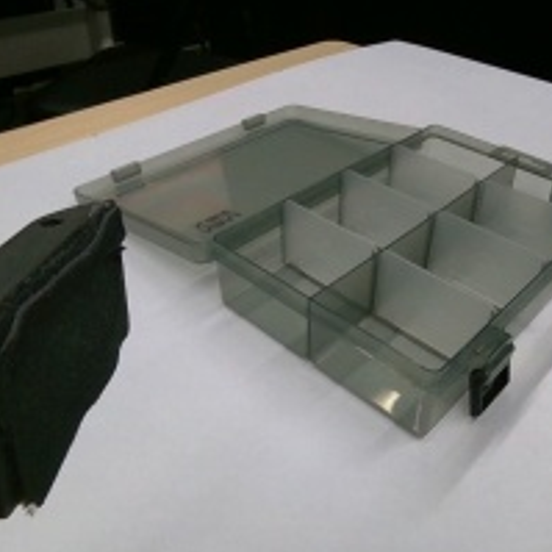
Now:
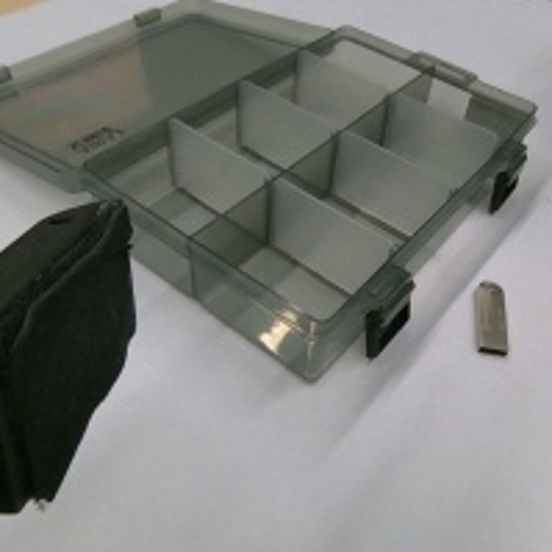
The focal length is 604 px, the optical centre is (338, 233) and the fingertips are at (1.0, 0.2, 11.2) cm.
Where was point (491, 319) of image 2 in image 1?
out of view
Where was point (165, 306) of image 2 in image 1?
[279, 366]
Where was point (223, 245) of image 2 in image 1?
[338, 306]
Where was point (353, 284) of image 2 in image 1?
[453, 349]
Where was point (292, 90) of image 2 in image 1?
[387, 179]
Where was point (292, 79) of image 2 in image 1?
[387, 170]
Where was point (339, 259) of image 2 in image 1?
[440, 325]
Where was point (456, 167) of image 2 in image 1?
[545, 245]
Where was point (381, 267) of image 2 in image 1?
[482, 329]
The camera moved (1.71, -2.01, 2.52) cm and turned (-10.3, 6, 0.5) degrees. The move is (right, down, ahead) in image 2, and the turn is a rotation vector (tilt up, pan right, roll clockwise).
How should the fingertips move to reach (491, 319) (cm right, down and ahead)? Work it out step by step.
Match in image 1: out of view, so can't triangulate
Depth by eye ≈ 26.3 cm
Right of the camera = (x - centre x) * depth / focal length = (491 - 338) * 26.3 / 604 = 6.7 cm
Down from the camera = (y - centre y) * depth / focal length = (319 - 233) * 26.3 / 604 = 3.7 cm
From the fingertips = (right, down, depth) - fingertips = (6.7, 3.7, 26.3) - (1.0, 0.2, 11.2) = (5.7, 3.5, 15.1) cm
Would closing now pinch that exact spot? no
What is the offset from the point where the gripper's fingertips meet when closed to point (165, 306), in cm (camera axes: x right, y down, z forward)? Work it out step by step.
Match in image 1: (279, 366)
Lens distortion: small
Corrected for the turn = (279, 366) rotated by (10.3, -6, -0.5) degrees = (217, 257)
Parallax in x = 217 - 165 = 52 px
Pixels from centre = 217 - 338 = -121 px
Depth = (focal length * move right - pixels from centre * move ahead) / parallax = (604 * 1.71 - (-121) * 2.52) / 52 = (1032.84 - (-304.92)) / 52 = 1337.76 / 52 = 25.7 cm
Right of the camera = (x - centre x) * depth / focal length = (165 - 338) * 25.7 / 604 = -7.4 cm
Down from the camera = (y - centre y) * depth / focal length = (306 - 233) * 25.7 / 604 = 3.1 cm
From the fingertips = (right, down, depth) - fingertips = (-7.4, 3.1, 25.7) - (1.0, 0.2, 11.2) = (-8.4, 2.9, 14.5) cm
Would closing now pinch that exact spot? no
